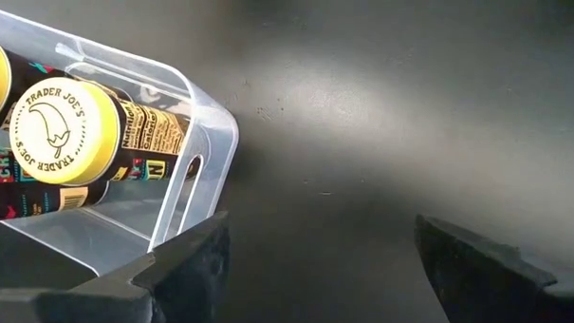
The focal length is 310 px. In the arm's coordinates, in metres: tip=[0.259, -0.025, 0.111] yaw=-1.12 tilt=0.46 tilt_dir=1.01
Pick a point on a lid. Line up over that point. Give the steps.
Lid: at (65, 120)
Going straight down, the gripper lands at: (352, 202)
Error right in the image ≈ -0.117 m
Error up in the image ≈ 0.042 m
Image right, in the arm's axes = (cos(yaw), sin(yaw)) = (cos(-1.12), sin(-1.12)) = (0.436, -0.900)
Image up, in the arm's axes = (-sin(yaw), cos(yaw)) = (0.900, 0.436)
Move = error right × image right + error up × image up = -0.117 × (0.436, -0.900) + 0.042 × (0.900, 0.436) = (-0.013, 0.124) m
Goal = tip + move = (0.259, -0.025) + (-0.013, 0.124) = (0.246, 0.099) m
Length of the move = √((-0.013)² + 0.124²) = 0.125 m
Lined up already (within 0.02 m)? 0.125 ≥ 0.02, so no
